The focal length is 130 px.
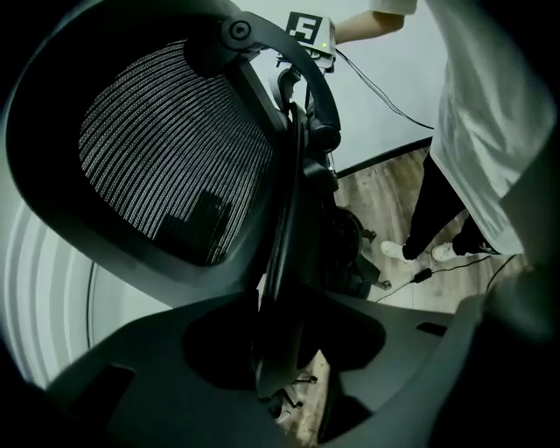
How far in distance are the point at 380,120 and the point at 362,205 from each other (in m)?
0.70

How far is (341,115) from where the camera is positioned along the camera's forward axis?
724 mm

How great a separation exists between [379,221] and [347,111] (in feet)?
2.78

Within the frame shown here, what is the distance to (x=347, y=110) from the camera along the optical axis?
68.7 centimetres

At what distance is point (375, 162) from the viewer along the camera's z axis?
100.2cm

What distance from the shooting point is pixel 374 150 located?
916 mm

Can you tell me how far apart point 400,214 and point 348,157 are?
25.70 inches

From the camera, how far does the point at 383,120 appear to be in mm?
672

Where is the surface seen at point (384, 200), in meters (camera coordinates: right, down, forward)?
(0.841, -0.188, 0.902)

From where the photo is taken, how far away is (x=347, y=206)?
3.737 ft

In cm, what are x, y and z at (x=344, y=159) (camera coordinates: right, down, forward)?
(58.0, -58.8, 106.8)

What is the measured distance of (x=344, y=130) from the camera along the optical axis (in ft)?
2.72

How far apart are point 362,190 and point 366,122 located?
56.8 centimetres

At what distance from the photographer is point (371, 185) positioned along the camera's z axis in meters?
1.02

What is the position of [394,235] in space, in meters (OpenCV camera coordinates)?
(0.822, 0.086, 0.783)

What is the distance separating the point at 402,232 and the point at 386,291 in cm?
43.2

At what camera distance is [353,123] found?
76.2cm
